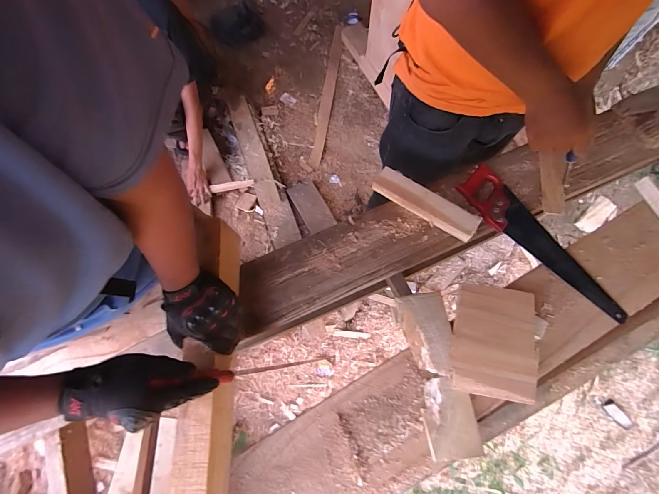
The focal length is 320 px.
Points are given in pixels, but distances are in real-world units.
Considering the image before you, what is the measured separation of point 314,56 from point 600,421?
228.8 centimetres

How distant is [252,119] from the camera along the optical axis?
146.2 centimetres

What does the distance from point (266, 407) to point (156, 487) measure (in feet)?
1.477

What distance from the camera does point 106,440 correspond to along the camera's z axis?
1.202 metres

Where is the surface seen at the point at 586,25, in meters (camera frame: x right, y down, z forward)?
(0.358, -0.309, 0.449)

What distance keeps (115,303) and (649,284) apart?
3.266ft

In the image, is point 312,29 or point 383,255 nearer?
point 383,255

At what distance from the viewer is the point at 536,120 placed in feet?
1.662

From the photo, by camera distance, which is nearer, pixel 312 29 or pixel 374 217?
pixel 374 217

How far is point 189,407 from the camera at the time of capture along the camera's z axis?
0.515 meters

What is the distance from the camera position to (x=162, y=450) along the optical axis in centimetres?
122.7

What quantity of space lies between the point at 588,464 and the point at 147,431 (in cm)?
206.7

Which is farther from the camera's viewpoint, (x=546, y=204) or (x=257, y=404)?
(x=257, y=404)

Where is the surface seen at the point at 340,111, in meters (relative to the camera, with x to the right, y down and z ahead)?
(0.055, -0.650, 1.545)

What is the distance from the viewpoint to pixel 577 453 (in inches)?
63.13

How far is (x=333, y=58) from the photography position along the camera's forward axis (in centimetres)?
160.4

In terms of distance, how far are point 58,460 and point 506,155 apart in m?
1.138

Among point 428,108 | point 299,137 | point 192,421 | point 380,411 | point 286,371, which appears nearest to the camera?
point 192,421

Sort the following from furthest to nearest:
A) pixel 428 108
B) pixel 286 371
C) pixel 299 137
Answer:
pixel 299 137, pixel 286 371, pixel 428 108

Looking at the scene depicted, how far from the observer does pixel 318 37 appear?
161.7 centimetres

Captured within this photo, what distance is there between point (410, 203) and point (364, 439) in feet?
1.552

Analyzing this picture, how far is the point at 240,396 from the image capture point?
52.77 inches

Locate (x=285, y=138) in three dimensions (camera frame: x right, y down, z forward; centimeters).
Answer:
(-20.9, -51.5, 153.1)
